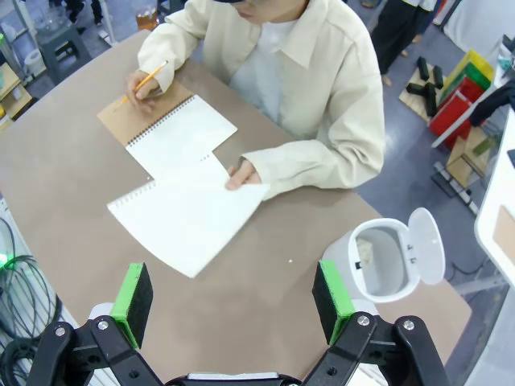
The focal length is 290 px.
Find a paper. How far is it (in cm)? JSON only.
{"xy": [183, 216], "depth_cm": 54.5}
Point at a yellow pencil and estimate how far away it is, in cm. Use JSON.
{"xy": [150, 75], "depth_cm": 54.9}
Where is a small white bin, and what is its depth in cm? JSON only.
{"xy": [383, 257], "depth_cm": 50.7}
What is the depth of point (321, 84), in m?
0.53
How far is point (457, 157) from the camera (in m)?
1.49
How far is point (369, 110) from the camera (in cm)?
51.8
